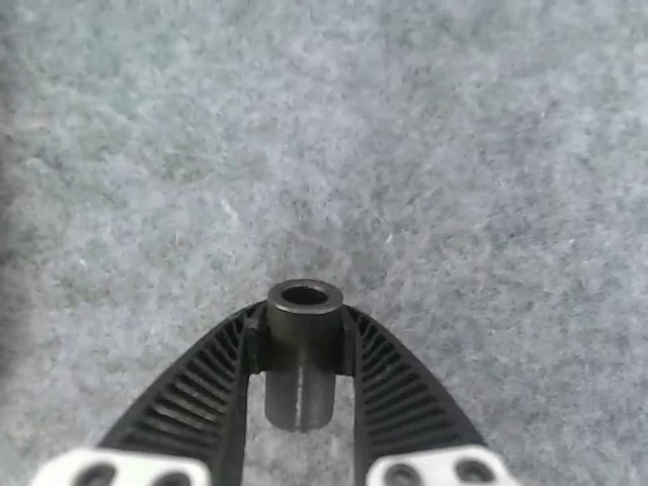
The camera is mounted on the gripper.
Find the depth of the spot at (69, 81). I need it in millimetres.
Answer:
Depth: 137 millimetres.
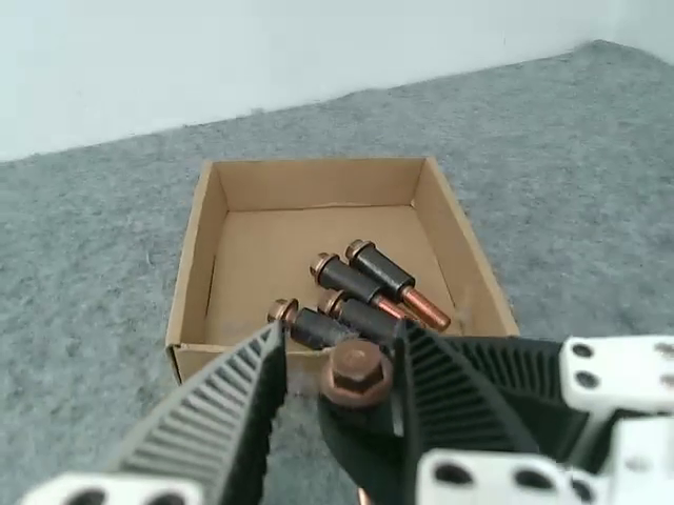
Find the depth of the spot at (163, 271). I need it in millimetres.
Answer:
Depth: 256 millimetres.
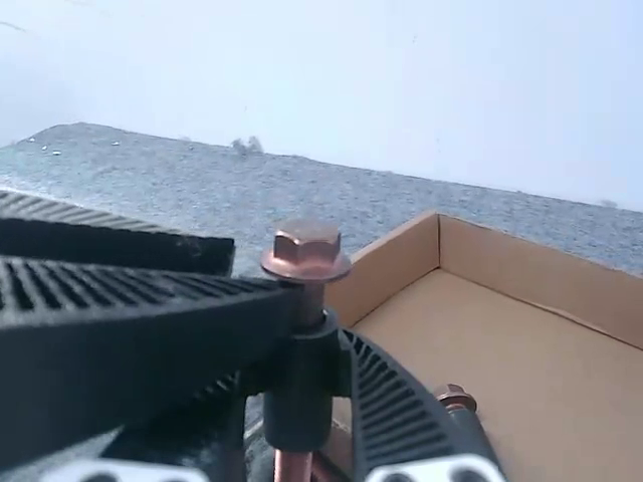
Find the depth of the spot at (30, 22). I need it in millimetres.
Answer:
Depth: 620 millimetres.
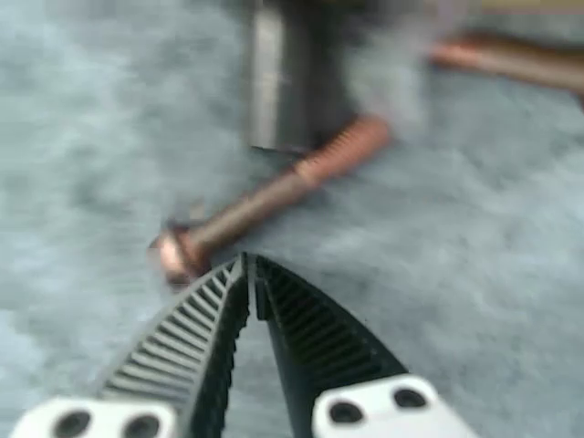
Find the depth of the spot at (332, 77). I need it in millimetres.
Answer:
Depth: 113 millimetres.
